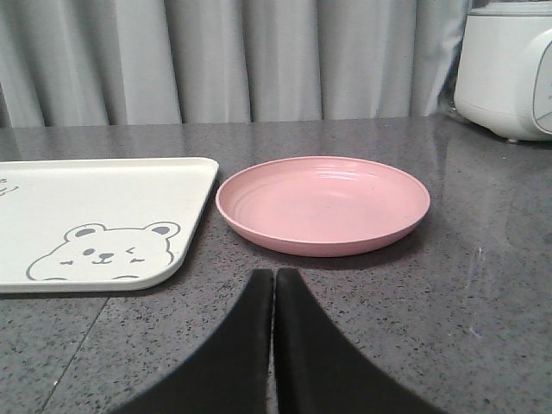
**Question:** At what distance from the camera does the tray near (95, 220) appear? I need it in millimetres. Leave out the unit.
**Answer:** 422

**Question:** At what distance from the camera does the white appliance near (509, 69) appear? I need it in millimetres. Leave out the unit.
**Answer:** 563

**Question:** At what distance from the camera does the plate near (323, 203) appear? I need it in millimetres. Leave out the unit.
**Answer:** 436

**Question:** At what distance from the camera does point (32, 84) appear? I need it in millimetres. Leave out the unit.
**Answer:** 775

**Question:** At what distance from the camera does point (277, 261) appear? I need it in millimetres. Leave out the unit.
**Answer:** 350

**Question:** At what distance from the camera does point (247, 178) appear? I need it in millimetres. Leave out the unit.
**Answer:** 464

